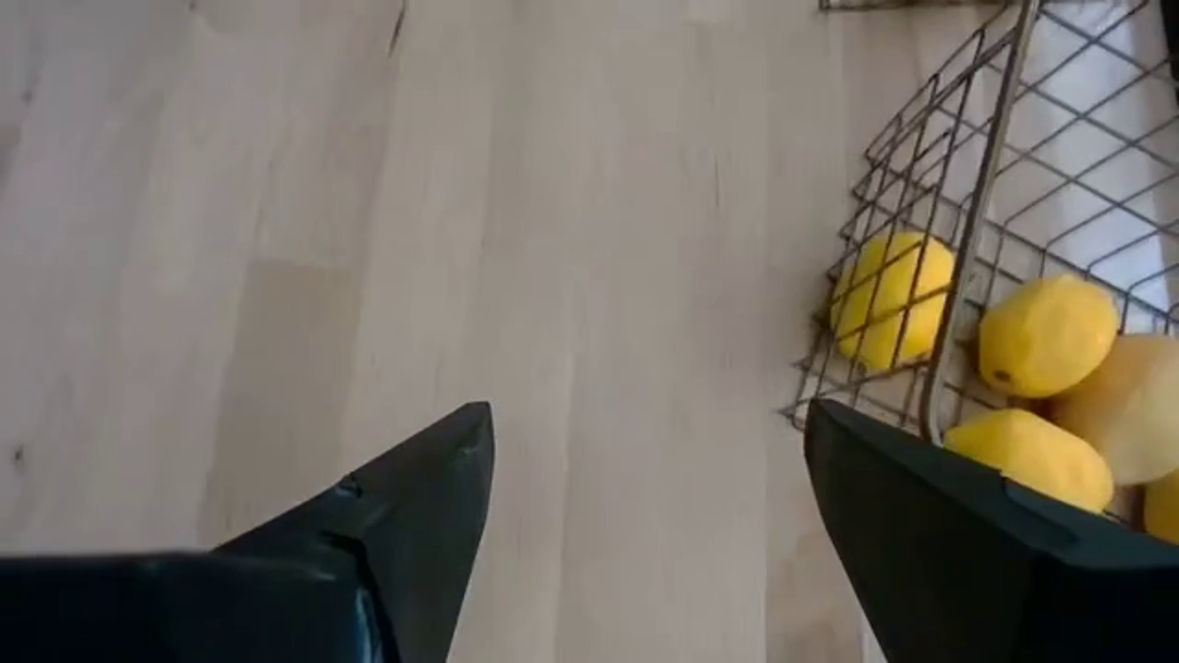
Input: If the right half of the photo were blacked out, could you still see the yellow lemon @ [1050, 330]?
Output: no
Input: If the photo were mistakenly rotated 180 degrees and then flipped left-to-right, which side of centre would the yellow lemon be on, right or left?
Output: right
